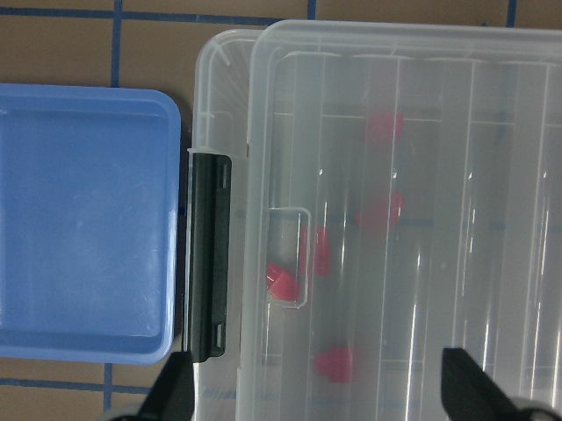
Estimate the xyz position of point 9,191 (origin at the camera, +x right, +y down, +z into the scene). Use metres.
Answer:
(-0.347, -0.026, 0.514)

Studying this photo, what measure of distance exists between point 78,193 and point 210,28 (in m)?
0.263

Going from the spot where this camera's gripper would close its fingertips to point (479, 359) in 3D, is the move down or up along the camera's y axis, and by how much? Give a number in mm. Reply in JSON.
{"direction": "down", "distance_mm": 75}

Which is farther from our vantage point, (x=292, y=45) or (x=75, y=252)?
(x=75, y=252)

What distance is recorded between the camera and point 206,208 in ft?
1.102

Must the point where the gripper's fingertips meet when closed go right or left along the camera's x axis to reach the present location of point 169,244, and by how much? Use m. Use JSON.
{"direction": "left", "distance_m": 0.151}

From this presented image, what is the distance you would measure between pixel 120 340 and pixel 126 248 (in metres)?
0.119

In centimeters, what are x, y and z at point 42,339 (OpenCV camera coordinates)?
(-30.6, 16.3, 51.7)

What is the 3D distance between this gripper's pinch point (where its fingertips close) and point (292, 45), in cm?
25.0

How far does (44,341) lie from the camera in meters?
0.514

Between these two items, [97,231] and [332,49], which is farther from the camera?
[97,231]

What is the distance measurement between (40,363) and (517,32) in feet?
2.080

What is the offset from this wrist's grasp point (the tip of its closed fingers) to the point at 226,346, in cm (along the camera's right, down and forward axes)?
(-6.5, 6.6, 21.2)

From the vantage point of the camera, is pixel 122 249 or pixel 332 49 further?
pixel 122 249

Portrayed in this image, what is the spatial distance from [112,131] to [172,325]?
253 millimetres

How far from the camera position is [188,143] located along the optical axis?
499 millimetres

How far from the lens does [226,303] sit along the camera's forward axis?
35.8 cm

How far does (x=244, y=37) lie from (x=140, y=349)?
0.392m

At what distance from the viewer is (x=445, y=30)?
304 mm

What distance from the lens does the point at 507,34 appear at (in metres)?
0.298

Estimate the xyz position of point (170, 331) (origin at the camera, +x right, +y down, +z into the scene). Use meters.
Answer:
(-0.138, 0.146, 0.500)

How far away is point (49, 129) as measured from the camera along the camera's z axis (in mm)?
508

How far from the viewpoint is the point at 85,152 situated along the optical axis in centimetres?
50.9

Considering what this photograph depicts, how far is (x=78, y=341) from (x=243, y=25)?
1.468ft

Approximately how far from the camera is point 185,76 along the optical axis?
0.503 metres
